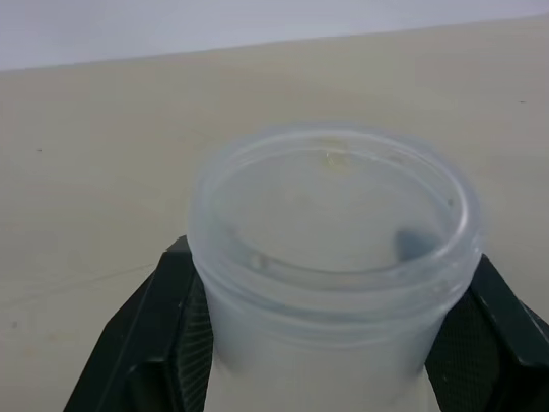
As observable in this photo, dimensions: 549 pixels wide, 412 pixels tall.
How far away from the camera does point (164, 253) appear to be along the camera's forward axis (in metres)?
0.074

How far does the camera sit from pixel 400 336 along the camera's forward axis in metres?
0.065

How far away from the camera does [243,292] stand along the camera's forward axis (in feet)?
0.205

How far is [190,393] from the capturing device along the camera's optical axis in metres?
0.064

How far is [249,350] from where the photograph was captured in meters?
0.070

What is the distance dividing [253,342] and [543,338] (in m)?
0.047

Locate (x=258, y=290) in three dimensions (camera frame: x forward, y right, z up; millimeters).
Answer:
(61, -2, -13)

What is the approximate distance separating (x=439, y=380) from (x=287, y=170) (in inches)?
1.96

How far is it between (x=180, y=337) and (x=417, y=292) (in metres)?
0.037

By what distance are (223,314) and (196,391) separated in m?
0.014

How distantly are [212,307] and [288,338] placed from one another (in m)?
0.015

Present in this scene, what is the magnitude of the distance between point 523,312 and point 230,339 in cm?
5.0

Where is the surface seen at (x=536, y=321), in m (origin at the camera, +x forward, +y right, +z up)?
(0.064, 0.043, -0.019)

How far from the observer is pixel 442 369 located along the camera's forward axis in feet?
0.231

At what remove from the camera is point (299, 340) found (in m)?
0.062

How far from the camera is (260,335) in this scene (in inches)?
2.59

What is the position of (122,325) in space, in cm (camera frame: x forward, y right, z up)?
(6.2, -2.4, -1.9)

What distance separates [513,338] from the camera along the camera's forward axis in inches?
2.32
